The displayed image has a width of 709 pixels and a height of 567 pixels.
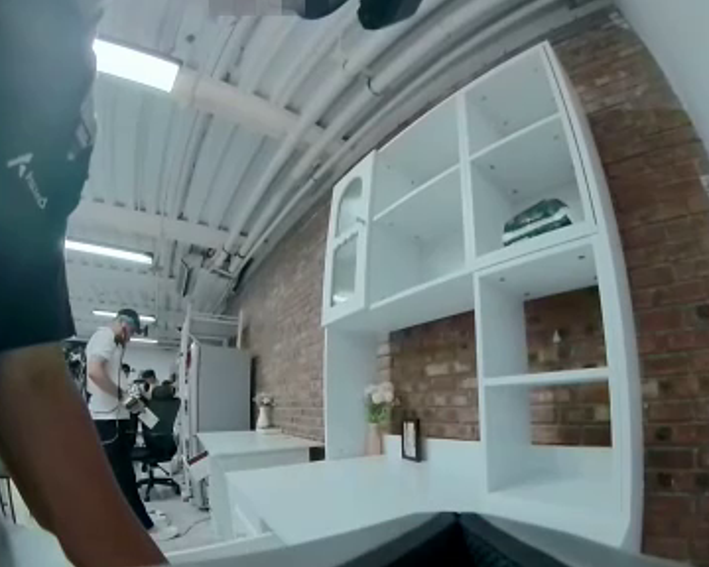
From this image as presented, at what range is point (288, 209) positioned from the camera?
262.5 centimetres

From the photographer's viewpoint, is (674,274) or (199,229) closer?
(674,274)

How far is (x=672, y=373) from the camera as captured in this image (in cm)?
41.4

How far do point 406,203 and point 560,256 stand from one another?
58.1 cm

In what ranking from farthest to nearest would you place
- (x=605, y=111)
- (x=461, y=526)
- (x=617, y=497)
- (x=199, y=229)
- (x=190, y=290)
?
(x=190, y=290)
(x=199, y=229)
(x=605, y=111)
(x=617, y=497)
(x=461, y=526)

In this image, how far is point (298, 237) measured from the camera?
9.061 feet

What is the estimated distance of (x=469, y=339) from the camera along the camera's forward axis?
3.217 ft

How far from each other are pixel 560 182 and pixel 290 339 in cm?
211.1

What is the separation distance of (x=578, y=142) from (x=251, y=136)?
8.218 ft

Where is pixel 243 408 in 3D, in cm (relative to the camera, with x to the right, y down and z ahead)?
(-112.3, 113.0, 279.1)

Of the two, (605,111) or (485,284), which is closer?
(485,284)

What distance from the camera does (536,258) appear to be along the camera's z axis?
53.2 centimetres

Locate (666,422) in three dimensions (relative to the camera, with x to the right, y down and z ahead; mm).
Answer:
(713, 294, 386)

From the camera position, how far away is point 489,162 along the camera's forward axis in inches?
30.00

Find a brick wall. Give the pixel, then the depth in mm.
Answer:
(704, 314), 388 mm

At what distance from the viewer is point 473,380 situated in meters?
0.920

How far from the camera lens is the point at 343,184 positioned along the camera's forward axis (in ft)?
4.525

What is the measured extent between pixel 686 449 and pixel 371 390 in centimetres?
108.2
